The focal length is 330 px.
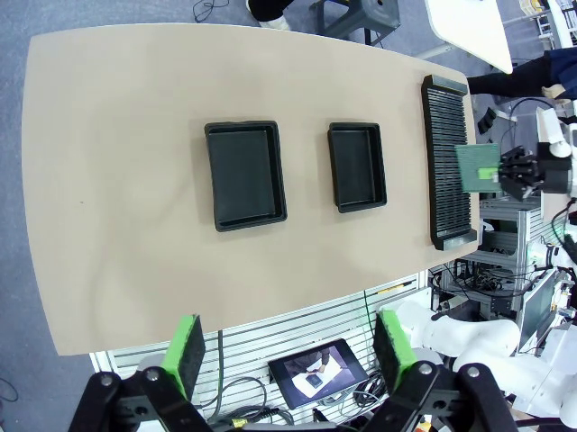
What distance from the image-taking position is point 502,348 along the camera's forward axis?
0.67 metres

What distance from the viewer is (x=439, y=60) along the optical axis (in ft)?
6.92

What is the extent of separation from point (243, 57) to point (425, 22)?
7.273 ft

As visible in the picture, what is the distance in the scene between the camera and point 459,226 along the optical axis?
2.879ft

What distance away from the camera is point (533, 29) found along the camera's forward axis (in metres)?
3.03

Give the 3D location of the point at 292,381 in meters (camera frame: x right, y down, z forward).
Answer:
(0.009, 0.419, 0.775)

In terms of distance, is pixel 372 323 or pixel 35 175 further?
pixel 372 323

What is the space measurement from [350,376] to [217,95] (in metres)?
0.77

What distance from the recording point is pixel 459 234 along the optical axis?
85.7cm

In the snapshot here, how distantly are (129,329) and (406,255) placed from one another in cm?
67.4

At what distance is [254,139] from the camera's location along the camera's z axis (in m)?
0.60

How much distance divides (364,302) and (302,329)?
8.45 inches

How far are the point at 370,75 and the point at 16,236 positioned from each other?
149.3 centimetres

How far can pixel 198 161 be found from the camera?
1.843ft

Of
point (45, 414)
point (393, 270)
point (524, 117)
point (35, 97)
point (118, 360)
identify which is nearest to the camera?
point (35, 97)

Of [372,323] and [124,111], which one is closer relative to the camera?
[124,111]

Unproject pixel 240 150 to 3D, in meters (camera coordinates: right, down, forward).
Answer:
(-0.091, -0.129, 0.592)

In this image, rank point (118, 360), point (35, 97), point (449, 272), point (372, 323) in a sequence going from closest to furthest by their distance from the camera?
point (35, 97), point (118, 360), point (372, 323), point (449, 272)

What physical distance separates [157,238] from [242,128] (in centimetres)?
25.1

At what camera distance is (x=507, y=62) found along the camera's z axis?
3.517ft

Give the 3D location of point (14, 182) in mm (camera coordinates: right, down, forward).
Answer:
(-1191, -165, 1041)

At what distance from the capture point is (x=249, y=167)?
60.3 cm

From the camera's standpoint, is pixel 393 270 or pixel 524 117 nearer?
pixel 393 270
